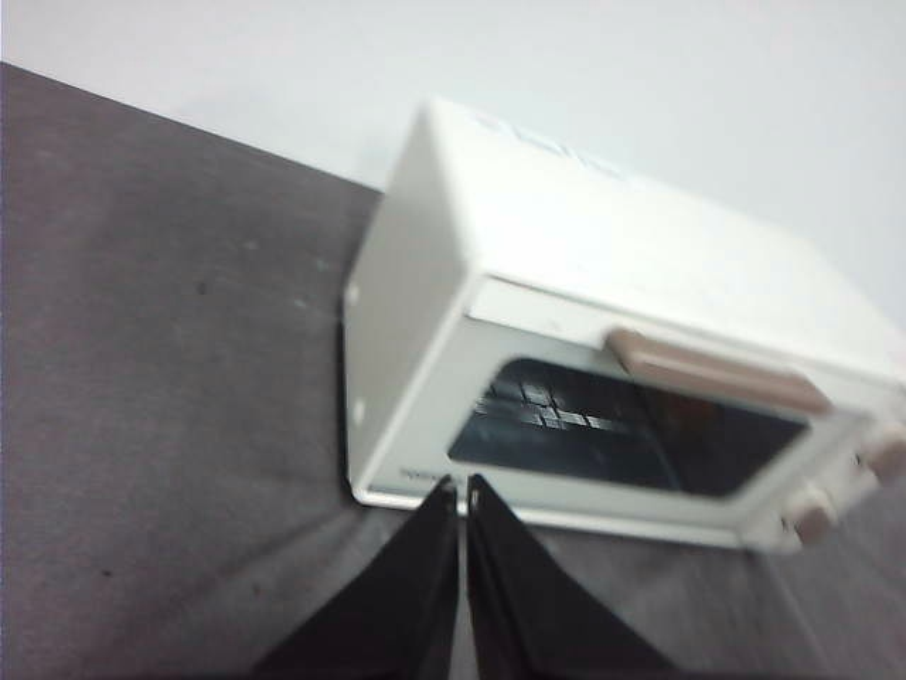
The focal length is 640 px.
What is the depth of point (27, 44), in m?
0.621
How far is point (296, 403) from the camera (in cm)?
45.3
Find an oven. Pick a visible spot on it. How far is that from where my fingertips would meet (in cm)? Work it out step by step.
Where the fingertips would meet: at (463, 470), depth ~ 13.3 cm
Oven: at (609, 369), depth ~ 33.6 cm
Ahead = object depth - fingertip depth = 33.6 - 13.3 = 20.3 cm
Right of the fingertips ~ 7.6 cm
Down from the fingertips ~ -1.2 cm
Distance = sqrt(ahead**2 + right**2 + down**2) = sqrt(20.3**2 + 7.6**2 + (-1.2)**2) = 21.7 cm
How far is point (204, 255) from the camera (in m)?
0.536
